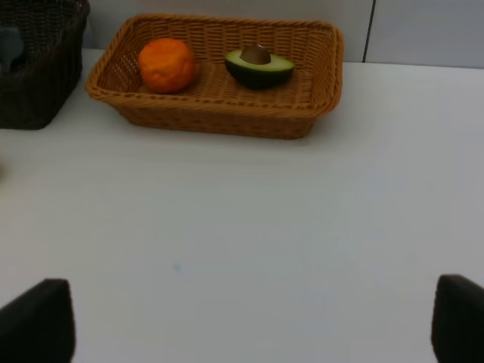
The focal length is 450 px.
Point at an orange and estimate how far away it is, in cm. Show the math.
Location: (167, 63)
Edges: (138, 65), (195, 65)
Span in pixels = 195 - 138 = 57 px
Physical span ≈ 7.1 cm
Distance from the camera = focal length * physical span / span in pixels = 450 * 7.1 / 57 = 56.1 cm
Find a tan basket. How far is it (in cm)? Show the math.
Location: (217, 105)
Edges: (92, 70), (342, 82)
Span in pixels = sqrt((342 - 92)^2 + (82 - 70)^2) = 250 px
Physical span ≈ 29.6 cm
Distance from the camera = focal length * physical span / span in pixels = 450 * 29.6 / 250 = 53.3 cm
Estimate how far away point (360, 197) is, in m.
0.49
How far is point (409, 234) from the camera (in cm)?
45.0
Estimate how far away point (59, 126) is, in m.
0.59
